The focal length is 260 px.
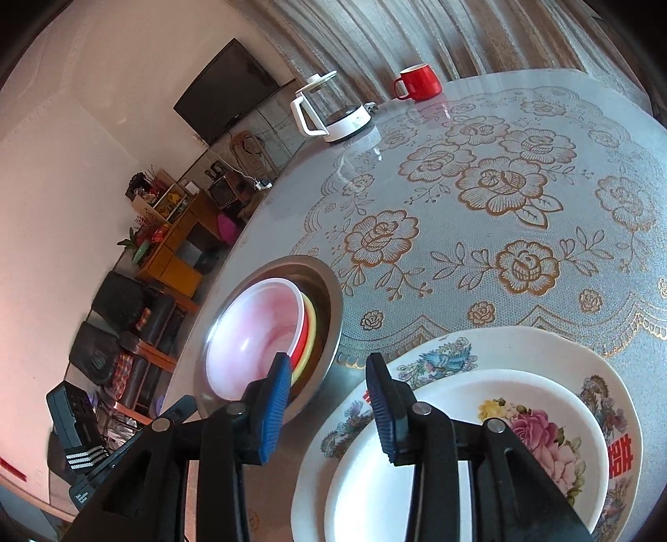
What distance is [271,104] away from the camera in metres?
1.61

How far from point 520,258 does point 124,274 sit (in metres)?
3.10

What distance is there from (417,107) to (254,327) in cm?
55.8

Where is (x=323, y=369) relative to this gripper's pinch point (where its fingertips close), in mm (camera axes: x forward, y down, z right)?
(21, 10, -4)

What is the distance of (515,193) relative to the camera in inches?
7.64

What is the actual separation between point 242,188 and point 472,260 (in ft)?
8.32

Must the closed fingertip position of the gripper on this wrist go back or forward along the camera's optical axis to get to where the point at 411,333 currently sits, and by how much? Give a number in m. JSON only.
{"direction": "forward", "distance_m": 0.061}

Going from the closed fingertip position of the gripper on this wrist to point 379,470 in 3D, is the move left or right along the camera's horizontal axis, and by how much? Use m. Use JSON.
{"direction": "right", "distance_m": 0.028}

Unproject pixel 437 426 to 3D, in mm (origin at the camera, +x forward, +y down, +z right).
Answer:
(67, 42, 34)

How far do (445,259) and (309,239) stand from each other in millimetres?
193

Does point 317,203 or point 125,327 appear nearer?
point 317,203

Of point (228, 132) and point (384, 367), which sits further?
point (228, 132)

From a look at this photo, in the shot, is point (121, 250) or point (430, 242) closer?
point (430, 242)

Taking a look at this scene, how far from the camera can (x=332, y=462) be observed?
0.416 feet

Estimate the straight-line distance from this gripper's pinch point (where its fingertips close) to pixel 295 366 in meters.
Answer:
0.05

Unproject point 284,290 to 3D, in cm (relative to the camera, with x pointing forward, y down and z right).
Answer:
(22.1, -0.1, -3.9)

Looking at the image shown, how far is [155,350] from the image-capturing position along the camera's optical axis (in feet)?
6.50

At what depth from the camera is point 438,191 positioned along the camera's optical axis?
26.1 centimetres

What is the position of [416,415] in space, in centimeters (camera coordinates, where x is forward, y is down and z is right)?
(7.4, 4.1, 2.9)

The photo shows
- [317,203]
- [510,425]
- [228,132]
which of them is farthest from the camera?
[228,132]

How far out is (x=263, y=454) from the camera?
2.66 inches

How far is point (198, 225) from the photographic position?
2.63 m

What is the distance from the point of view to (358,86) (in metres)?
1.33

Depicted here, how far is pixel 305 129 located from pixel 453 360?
0.56 m

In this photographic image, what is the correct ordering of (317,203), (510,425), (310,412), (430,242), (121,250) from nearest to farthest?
(510,425) < (310,412) < (430,242) < (317,203) < (121,250)

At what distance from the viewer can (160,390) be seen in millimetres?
2110

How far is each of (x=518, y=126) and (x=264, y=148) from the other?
7.166 feet
